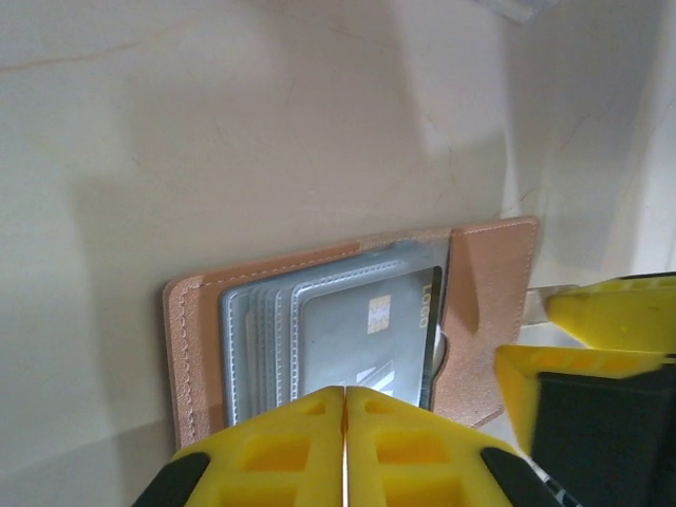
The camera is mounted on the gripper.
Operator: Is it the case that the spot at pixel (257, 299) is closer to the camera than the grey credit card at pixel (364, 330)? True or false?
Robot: True.
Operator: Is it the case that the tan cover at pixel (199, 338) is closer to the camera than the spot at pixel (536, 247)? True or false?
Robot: True.
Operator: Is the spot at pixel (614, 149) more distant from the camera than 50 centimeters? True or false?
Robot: False.
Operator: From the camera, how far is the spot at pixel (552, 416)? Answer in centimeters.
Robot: The z-distance from the camera to the spot at pixel (552, 416) is 14.2 centimeters.
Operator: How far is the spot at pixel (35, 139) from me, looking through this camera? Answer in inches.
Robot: Relative to the camera, the spot at pixel (35, 139) sits at a depth of 2.9 inches.
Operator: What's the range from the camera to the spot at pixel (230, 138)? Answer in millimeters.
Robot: In this image, the depth of the spot at pixel (230, 138) is roughly 96 millimeters.
